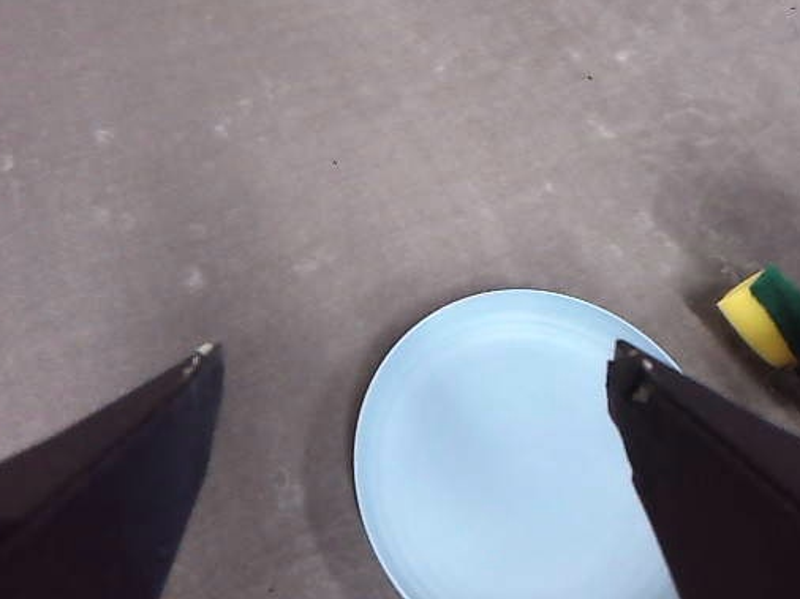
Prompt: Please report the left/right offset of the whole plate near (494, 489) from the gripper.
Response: 4.2 centimetres to the right

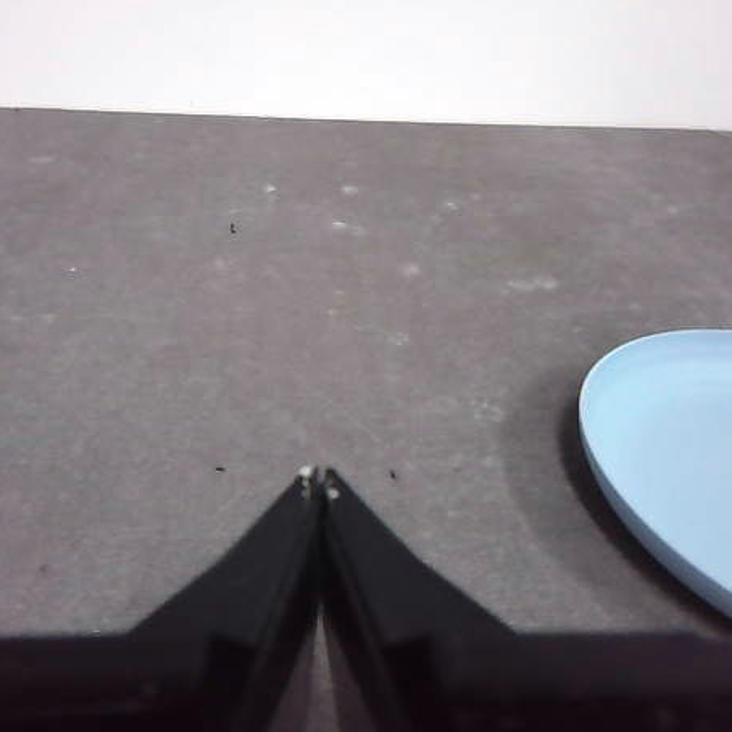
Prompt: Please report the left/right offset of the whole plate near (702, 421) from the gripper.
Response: 18.0 centimetres to the right

